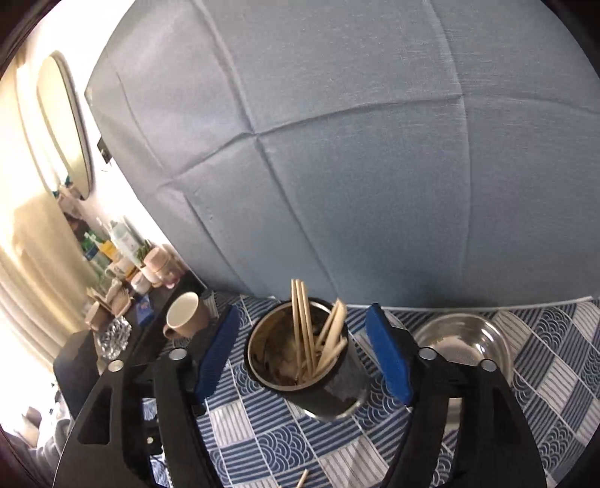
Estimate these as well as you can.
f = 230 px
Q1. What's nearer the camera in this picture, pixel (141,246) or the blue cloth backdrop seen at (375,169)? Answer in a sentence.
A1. Of the blue cloth backdrop seen at (375,169) and pixel (141,246), the one nearer the lens is the blue cloth backdrop seen at (375,169).

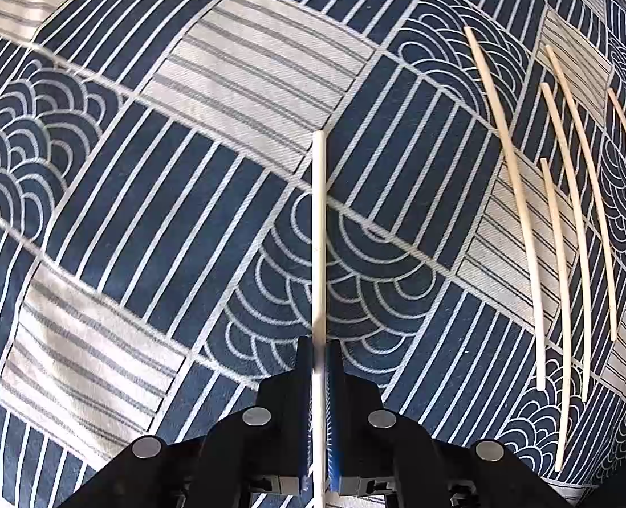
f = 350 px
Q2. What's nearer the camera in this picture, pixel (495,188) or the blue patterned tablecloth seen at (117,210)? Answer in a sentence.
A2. Of the blue patterned tablecloth seen at (117,210) and pixel (495,188), the one nearer the lens is the blue patterned tablecloth seen at (117,210).

